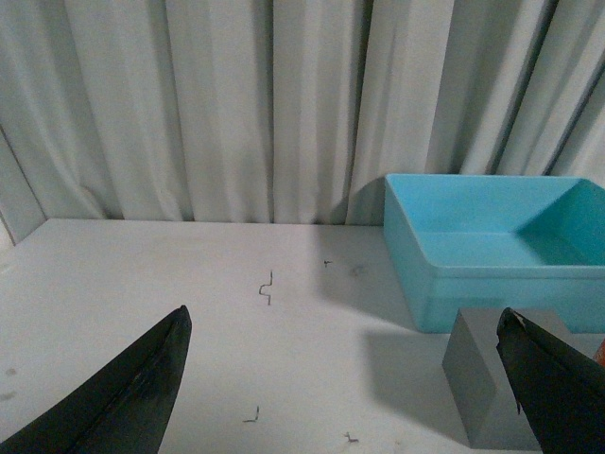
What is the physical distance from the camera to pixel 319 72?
1.606ft

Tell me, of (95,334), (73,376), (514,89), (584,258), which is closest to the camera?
(73,376)

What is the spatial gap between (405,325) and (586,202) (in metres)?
0.361

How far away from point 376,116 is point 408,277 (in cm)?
22.3

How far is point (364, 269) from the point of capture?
54.0 cm

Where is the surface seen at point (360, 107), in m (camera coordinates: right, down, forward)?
(0.080, -0.172, 0.519)

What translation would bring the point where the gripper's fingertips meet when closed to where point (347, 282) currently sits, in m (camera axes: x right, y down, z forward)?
(0.053, 0.046, 0.413)

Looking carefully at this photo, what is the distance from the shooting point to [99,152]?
572mm

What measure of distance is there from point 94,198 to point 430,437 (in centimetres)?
59.6

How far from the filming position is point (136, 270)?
53.3 centimetres

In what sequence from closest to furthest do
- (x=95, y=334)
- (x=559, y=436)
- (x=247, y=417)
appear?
(x=559, y=436)
(x=247, y=417)
(x=95, y=334)

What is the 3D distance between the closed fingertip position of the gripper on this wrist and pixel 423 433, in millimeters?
298

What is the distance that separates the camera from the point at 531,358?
3.38 inches

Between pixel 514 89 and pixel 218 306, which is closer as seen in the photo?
pixel 218 306

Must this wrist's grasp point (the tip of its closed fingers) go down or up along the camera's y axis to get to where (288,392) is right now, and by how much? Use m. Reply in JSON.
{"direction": "down", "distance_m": 0.135}

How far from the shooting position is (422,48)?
469 mm

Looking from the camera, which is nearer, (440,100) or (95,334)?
(95,334)

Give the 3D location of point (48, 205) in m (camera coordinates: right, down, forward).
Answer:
(-0.425, -0.045, 0.627)

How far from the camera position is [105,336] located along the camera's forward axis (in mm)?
429

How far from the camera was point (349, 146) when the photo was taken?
21.84 inches

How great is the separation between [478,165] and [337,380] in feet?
1.296

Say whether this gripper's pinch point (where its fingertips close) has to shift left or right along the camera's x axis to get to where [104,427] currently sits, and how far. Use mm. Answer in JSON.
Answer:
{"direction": "left", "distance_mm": 43}

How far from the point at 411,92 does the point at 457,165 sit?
0.150 m

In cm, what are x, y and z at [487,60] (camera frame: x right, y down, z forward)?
(24.7, -23.0, 49.9)

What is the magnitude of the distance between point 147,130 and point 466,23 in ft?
1.475

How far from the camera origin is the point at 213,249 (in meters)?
0.580

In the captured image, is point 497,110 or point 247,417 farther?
point 497,110
